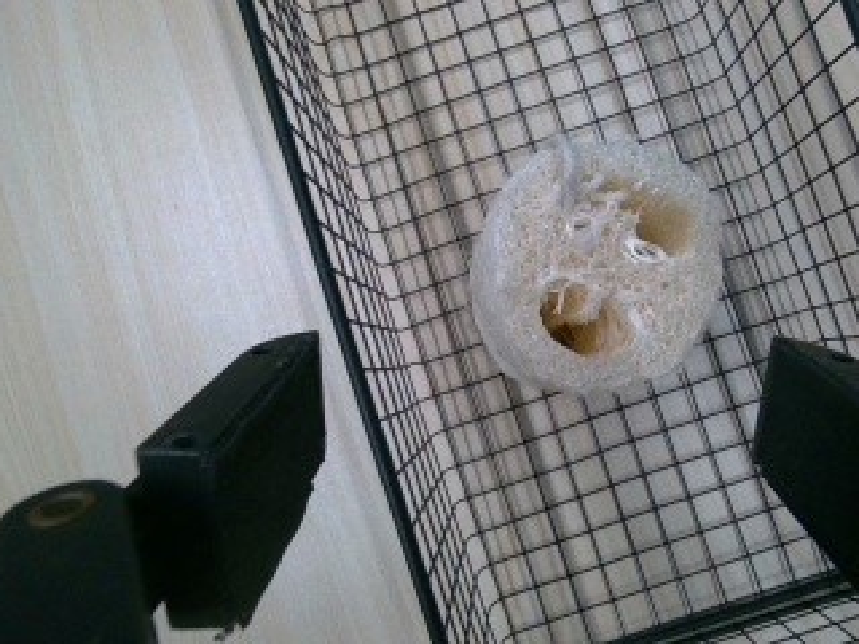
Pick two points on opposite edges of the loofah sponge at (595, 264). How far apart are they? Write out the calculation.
Actual size ≈ 5.7 cm
Endpoints: (591, 390), (600, 146)
Size in the image = sqrt((600 - 591)^2 + (390 - 146)^2) = 244 px
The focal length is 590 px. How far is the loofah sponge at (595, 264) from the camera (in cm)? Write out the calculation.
Depth = focal length * actual size / size in the image = 590 * 5.7 / 244 = 13.8 cm
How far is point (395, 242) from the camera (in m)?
0.223
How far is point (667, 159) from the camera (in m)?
0.136
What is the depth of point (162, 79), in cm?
23.0
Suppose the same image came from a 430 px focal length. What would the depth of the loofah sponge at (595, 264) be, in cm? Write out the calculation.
Depth = focal length * actual size / size in the image = 430 * 5.7 / 244 = 10.0 cm
